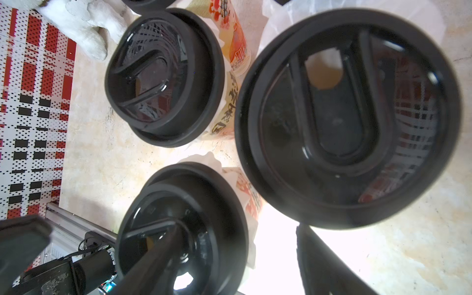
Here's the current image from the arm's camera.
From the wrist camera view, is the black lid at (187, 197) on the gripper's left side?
Yes

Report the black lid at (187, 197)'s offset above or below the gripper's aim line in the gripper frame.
Up 2.4 cm

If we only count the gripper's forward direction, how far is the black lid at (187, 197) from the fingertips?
0.6 cm

